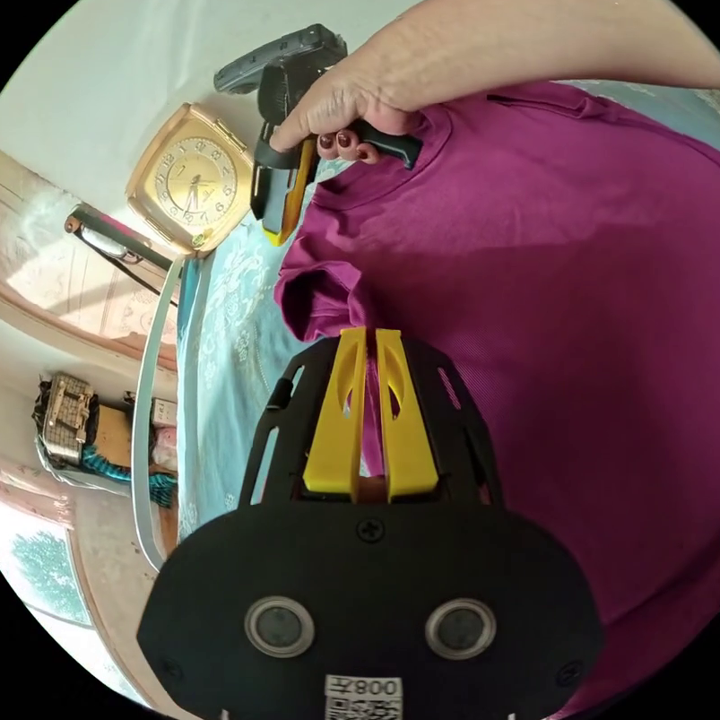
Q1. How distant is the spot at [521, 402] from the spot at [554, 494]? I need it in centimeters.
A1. Best guess: 6.8 cm.

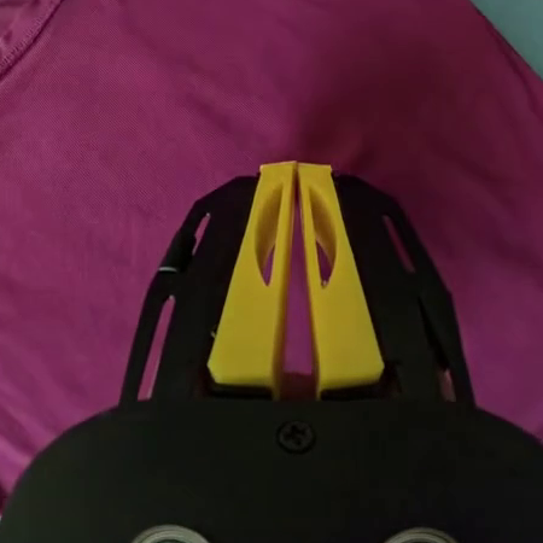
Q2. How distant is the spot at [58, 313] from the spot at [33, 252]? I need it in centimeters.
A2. Best guess: 3.7 cm.

